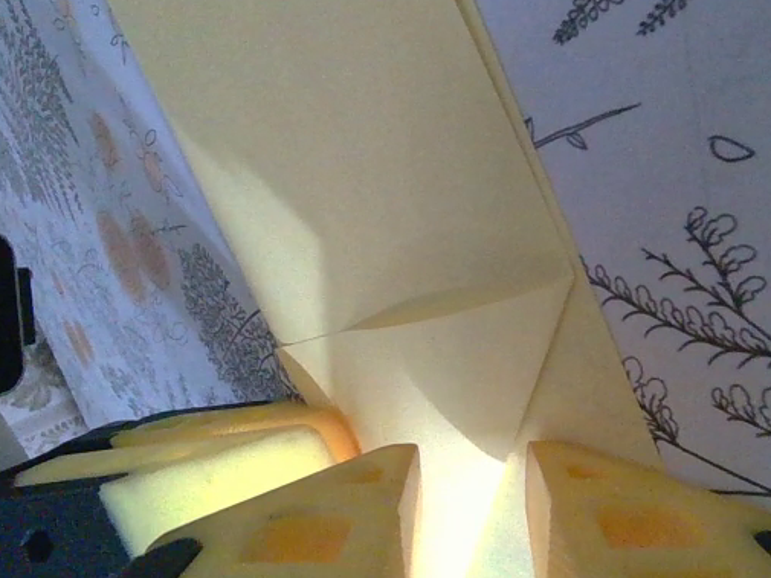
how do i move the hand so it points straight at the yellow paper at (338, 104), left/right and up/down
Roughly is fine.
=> left: 1in; up: 2in
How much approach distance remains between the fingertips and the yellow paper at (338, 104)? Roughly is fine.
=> 1in
